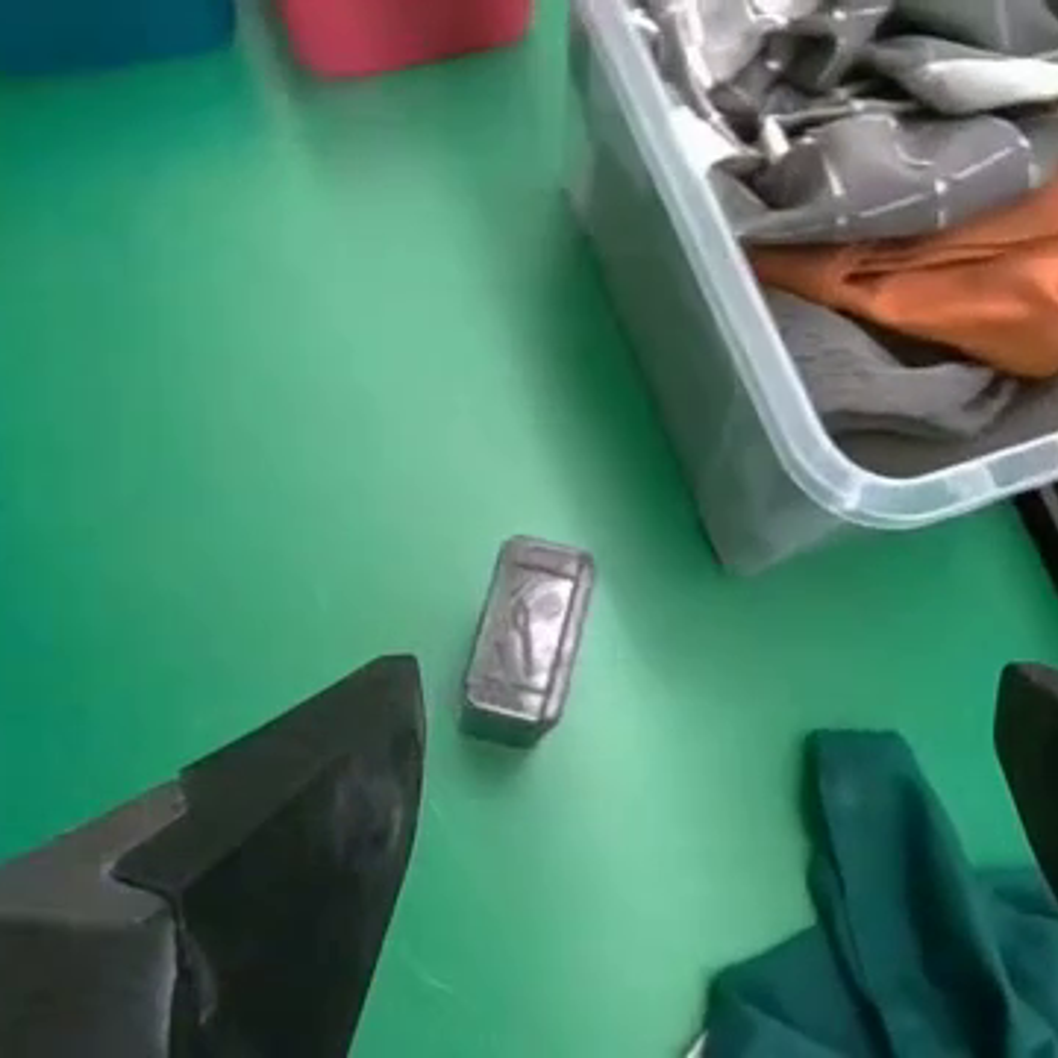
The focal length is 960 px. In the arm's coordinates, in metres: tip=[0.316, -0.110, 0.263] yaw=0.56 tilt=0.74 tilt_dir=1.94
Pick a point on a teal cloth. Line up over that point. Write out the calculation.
Teal cloth: at (912, 912)
Where the gripper would land: (532, 840)
Gap right in the picture ≈ 0.139 m
Gap up in the picture ≈ -0.026 m
Picture right, in the arm's axes = (cos(yaw), sin(yaw)) = (cos(0.56), sin(0.56)) = (0.847, 0.531)
Picture up, in the arm's axes = (-sin(yaw), cos(yaw)) = (-0.531, 0.847)
Move = gap right × picture right + gap up × picture up = 0.139 × (0.847, 0.531) + (-0.026) × (-0.531, 0.847) = (0.132, 0.052) m
Goal = tip + move = (0.316, -0.110) + (0.132, 0.052) = (0.448, -0.058) m
Distance to move = √(0.132² + 0.052²) = 0.142 m
Lined up before the move (within 0.02 m)? 0.142 ≥ 0.02, so no
